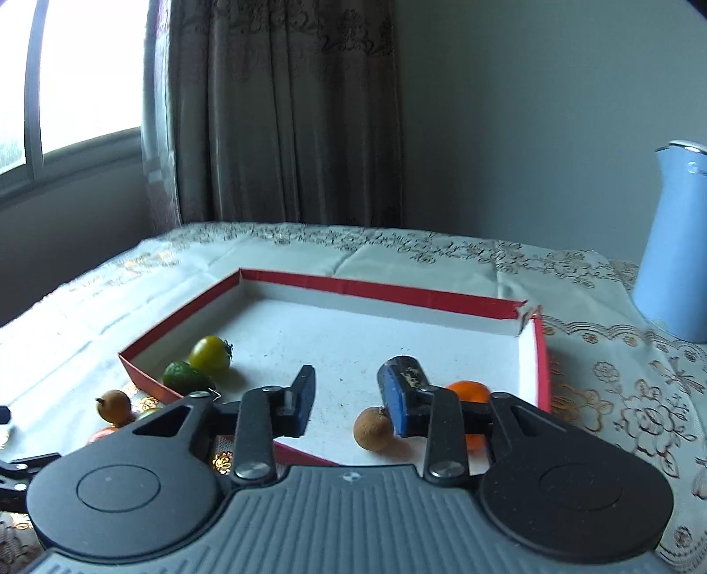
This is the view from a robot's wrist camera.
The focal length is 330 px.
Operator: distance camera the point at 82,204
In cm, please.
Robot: ~67.3 centimetres
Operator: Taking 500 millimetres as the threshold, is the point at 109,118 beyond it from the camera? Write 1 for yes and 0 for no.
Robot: 1
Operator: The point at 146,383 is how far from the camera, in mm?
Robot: ~214 millimetres
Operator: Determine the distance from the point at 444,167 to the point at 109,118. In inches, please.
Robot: ~44.7 inches
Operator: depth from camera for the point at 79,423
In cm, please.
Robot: ~19.5 centimetres
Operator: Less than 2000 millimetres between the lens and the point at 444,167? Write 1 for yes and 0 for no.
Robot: 1
